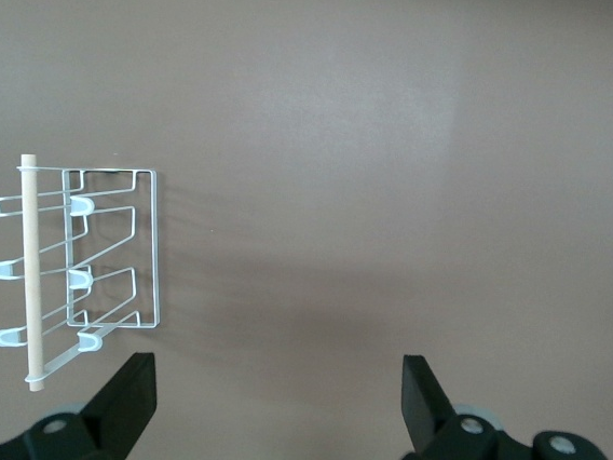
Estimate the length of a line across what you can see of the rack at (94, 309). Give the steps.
Physical span ≈ 26.4 cm
Edge pixels: (65, 168), (69, 361)
Apparent span = √((69 - 65)² + (361 - 168)²) = 193 px
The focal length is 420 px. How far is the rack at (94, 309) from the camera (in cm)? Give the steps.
Distance = focal length · physical span / apparent span = 420 · 26.4 / 193 = 57.5 cm
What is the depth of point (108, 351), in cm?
62.0
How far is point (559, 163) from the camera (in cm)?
56.4
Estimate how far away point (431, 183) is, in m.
0.575
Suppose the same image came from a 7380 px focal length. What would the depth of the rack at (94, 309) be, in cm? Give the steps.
Distance = focal length · physical span / apparent span = 7380 · 26.4 / 193 = 1009.5 cm
